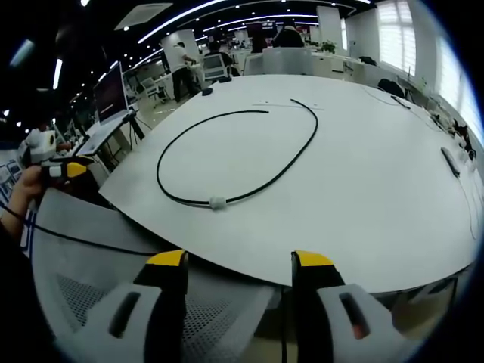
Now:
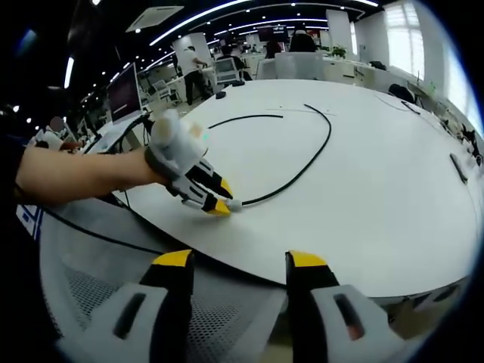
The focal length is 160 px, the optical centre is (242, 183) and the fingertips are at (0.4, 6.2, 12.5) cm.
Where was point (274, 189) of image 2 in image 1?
[260, 185]
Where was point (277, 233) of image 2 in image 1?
[265, 229]
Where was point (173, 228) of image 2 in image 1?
[162, 229]
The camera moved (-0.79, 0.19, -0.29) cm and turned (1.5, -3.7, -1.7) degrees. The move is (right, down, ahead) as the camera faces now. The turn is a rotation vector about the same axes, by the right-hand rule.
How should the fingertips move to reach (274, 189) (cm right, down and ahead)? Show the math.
Match in image 1: (260, 185)
Lens distortion: small
With the camera's turn undone = (260, 185) rotated by (-1.5, 3.7, 1.7) degrees = (270, 190)
Shift in x = 270 - 274 = -4 px, too small to triangulate
Depth ≈ 32.2 cm
Right of the camera ≈ 6.6 cm
Down from the camera ≈ 1.2 cm
From the fingertips = (right, down, depth) - fingertips = (6.6, 1.2, 32.2) - (0.4, 6.2, 12.5) = (6.2, -5.0, 19.7) cm
If I closed now, would that point be between the fingertips? no
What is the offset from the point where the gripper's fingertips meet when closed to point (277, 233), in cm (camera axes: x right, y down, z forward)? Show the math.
Match in image 1: (265, 229)
Lens distortion: small
With the camera's turn undone = (265, 229) rotated by (-1.5, 3.7, 1.7) degrees = (274, 235)
Shift in x = 274 - 277 = -3 px, too small to triangulate
Depth ≈ 25.8 cm
Right of the camera ≈ 6.0 cm
Down from the camera ≈ 8.4 cm
From the fingertips = (right, down, depth) - fingertips = (6.0, 8.4, 25.8) - (0.4, 6.2, 12.5) = (5.6, 2.2, 13.3) cm
If I closed now, would that point be between the fingertips? no
